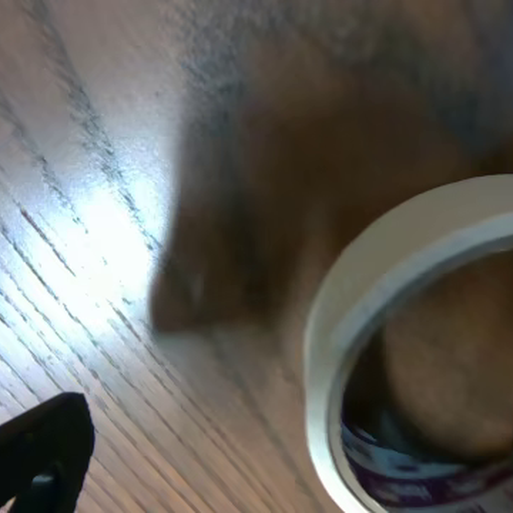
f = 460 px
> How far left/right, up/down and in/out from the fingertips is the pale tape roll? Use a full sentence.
To bring the fingertips to the pale tape roll, the gripper must move 33 mm to the right, 44 mm up and 3 mm forward.
